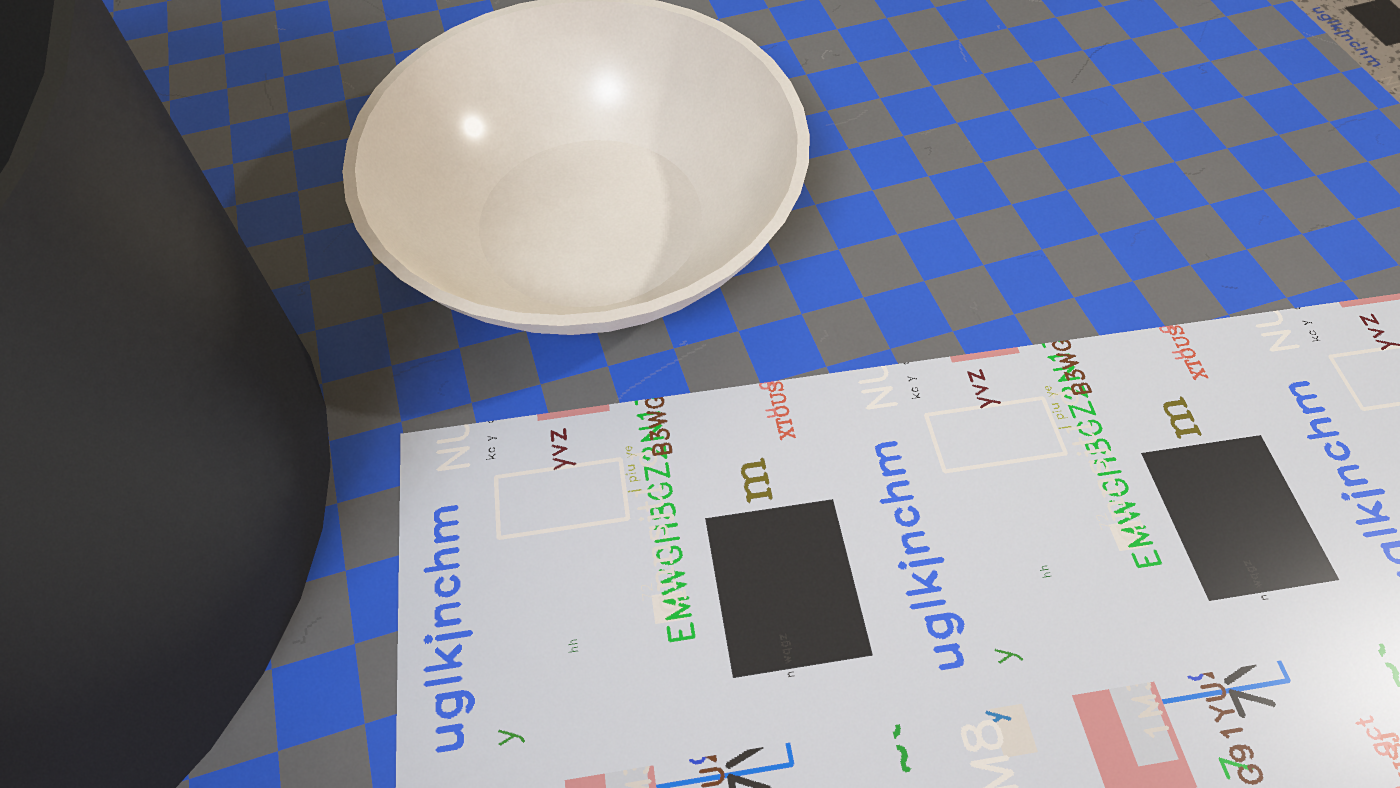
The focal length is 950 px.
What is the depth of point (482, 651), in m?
0.204
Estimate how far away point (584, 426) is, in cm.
23.3
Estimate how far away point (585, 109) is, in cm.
28.0
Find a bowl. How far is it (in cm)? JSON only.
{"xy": [576, 163], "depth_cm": 27.6}
